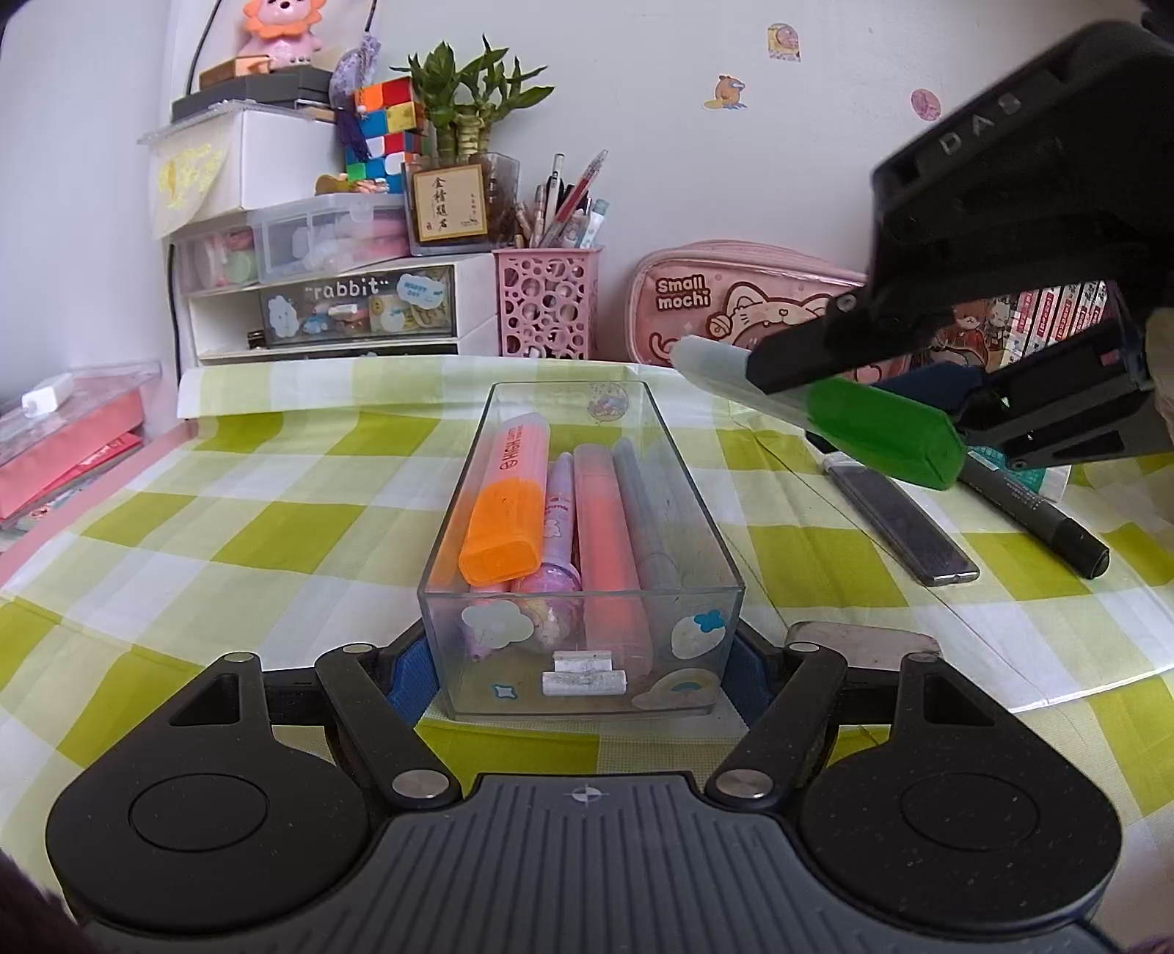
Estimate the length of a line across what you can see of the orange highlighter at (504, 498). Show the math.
Real span ≈ 2.3 cm
Edges: (477, 497), (544, 501)
Span in the image = √((544 - 477)² + (501 - 497)²) = 67 px
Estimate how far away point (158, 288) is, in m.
0.438
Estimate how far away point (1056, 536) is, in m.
0.193
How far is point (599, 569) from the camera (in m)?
0.170
